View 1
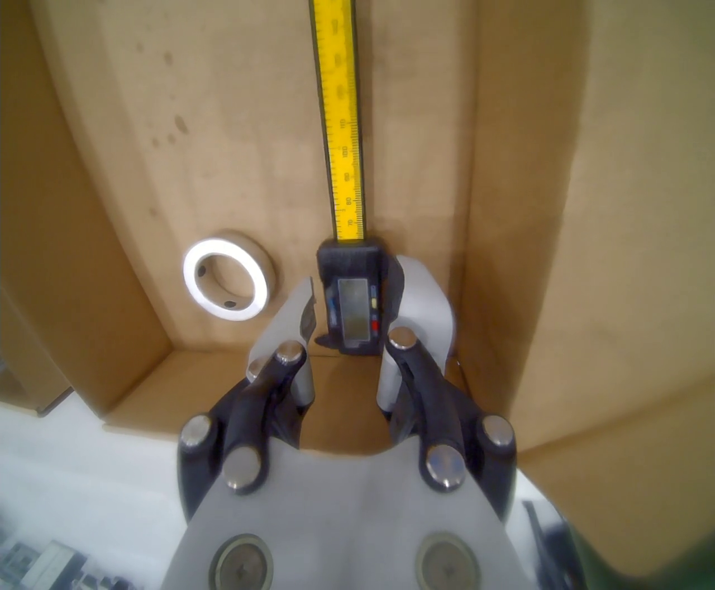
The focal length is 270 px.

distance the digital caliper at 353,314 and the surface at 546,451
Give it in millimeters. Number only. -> 97
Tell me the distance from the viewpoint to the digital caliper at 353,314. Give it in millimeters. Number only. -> 129
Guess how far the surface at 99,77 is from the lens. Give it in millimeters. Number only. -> 119
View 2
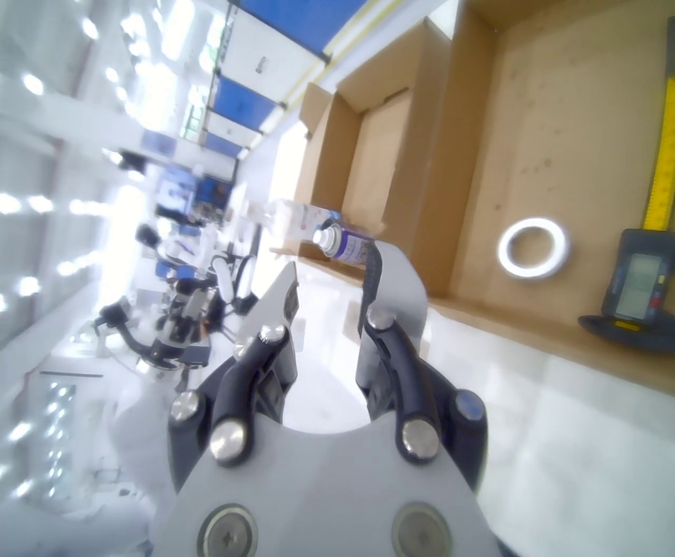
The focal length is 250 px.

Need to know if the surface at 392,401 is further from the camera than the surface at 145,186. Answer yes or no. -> no
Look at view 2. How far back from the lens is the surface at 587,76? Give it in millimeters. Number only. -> 186
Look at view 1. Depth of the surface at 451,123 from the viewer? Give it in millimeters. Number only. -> 108
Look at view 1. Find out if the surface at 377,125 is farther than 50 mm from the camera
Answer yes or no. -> yes
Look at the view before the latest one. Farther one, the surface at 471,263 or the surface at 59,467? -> surface at 59,467
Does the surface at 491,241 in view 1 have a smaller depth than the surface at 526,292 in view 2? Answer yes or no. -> yes
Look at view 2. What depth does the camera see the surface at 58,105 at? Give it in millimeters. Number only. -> 3416
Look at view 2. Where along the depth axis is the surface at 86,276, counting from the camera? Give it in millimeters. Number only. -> 4482
